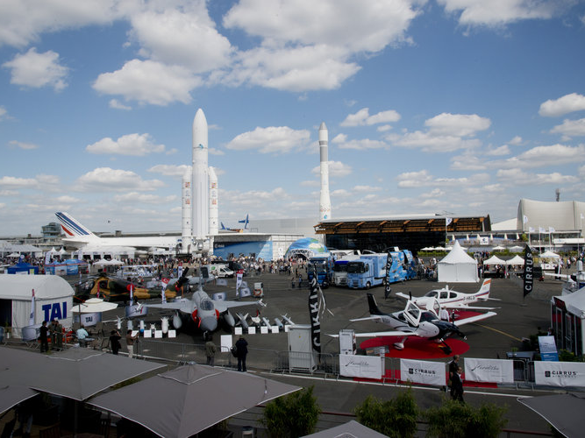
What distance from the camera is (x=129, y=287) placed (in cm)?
2684

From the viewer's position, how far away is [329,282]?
35510 mm

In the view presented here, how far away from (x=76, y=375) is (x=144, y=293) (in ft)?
74.2

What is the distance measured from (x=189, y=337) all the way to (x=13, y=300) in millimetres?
7801

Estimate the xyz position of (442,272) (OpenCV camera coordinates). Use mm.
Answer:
(12790, 4619, 36060)

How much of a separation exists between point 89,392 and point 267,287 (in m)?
29.4

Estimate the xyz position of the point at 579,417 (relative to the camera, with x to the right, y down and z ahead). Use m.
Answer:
(3.88, 2.69, 5.75)

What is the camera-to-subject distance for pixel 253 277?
151 feet

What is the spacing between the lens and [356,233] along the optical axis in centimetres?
7852

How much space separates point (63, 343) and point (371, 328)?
12.8 metres

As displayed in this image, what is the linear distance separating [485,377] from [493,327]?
7.94 m

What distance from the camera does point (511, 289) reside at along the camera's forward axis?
104 feet

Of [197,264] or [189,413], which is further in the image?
[197,264]

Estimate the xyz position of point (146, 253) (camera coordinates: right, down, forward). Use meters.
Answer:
(-25.56, 6.07, 72.53)

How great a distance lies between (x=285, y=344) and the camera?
1673 cm

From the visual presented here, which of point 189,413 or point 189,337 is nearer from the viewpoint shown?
point 189,413

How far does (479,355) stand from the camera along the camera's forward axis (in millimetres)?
14671

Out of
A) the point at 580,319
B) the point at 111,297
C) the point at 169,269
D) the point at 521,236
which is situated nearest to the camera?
the point at 580,319

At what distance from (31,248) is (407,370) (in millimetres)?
69874

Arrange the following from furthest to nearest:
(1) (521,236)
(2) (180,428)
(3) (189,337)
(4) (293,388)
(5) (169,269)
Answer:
(1) (521,236), (5) (169,269), (3) (189,337), (4) (293,388), (2) (180,428)

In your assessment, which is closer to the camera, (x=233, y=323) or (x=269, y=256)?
(x=233, y=323)

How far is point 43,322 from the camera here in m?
15.1

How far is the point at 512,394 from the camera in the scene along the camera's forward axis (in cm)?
1115
